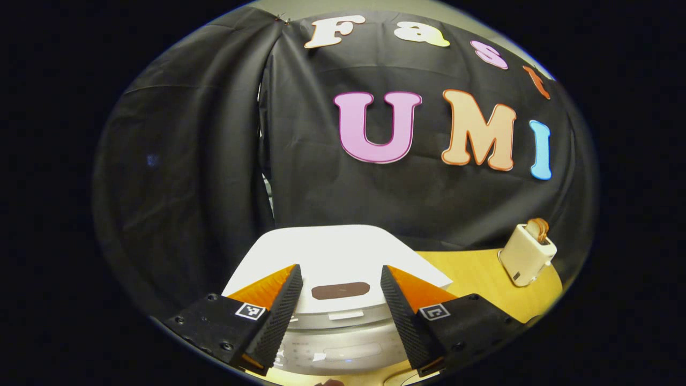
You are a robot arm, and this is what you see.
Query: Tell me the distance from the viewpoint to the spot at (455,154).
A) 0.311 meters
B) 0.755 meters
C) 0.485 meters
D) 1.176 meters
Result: C)
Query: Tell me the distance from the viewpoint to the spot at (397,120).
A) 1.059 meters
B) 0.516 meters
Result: B)
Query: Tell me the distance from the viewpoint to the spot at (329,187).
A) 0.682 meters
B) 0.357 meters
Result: A)
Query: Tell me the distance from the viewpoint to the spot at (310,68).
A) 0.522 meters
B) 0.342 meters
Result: A)
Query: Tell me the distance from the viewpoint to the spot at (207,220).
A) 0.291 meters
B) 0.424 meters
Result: B)
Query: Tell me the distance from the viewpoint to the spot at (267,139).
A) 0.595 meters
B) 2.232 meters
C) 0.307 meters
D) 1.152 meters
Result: A)
